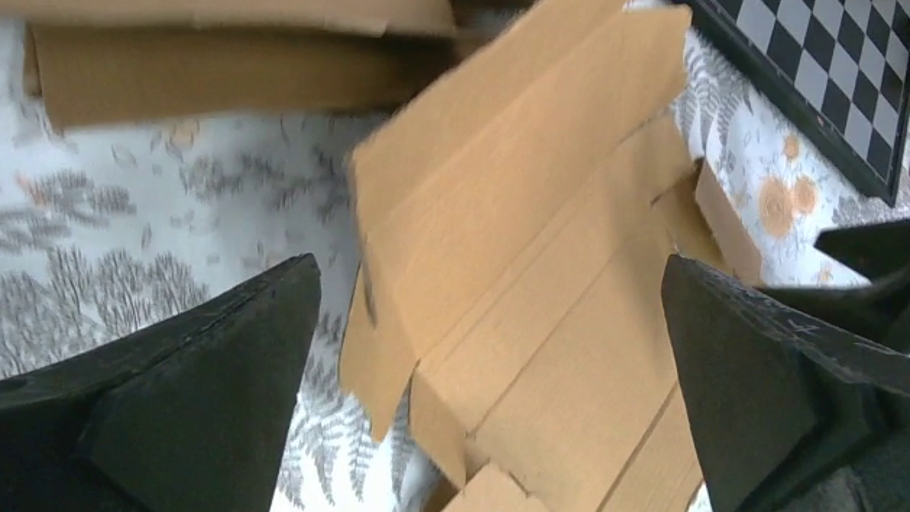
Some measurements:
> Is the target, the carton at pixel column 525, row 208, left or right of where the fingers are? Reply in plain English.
To line up with the carton at pixel column 525, row 208, the gripper must shift right.
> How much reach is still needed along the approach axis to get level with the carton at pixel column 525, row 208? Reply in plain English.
In the gripper's forward direction, the gap from the tips to the carton at pixel column 525, row 208 measures 110 mm.
